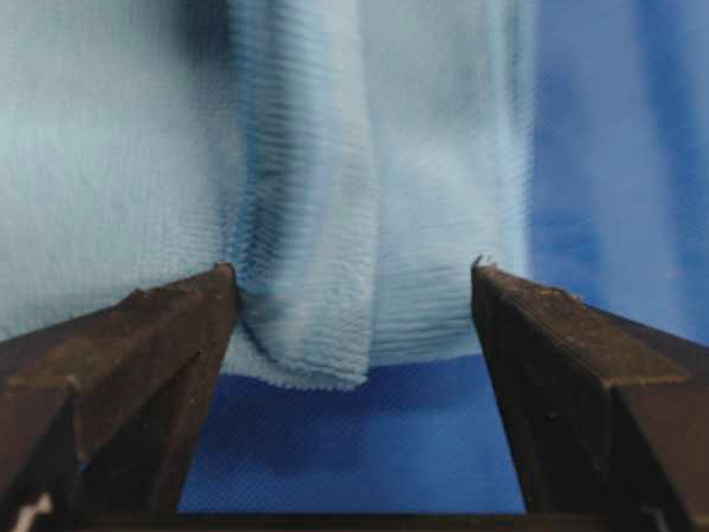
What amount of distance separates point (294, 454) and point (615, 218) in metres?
0.095

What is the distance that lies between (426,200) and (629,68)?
0.205 ft

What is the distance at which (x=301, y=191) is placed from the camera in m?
0.162

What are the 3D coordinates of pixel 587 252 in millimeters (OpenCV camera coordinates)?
(56, -3, 183)

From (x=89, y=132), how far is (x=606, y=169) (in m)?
0.123

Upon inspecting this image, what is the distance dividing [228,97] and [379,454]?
88mm

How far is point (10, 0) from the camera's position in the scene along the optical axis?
0.571 feet

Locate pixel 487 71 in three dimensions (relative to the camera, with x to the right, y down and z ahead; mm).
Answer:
(31, -45, 176)

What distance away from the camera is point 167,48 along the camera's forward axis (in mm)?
177

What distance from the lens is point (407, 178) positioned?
179 mm

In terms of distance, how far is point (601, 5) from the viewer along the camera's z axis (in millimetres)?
192

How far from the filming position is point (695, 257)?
18.3 cm

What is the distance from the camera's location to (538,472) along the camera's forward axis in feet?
0.412

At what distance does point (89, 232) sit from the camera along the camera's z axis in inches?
6.62

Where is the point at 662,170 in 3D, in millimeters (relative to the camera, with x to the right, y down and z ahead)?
(75, -23, 185)

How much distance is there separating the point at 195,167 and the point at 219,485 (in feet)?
0.236

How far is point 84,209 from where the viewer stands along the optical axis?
169mm
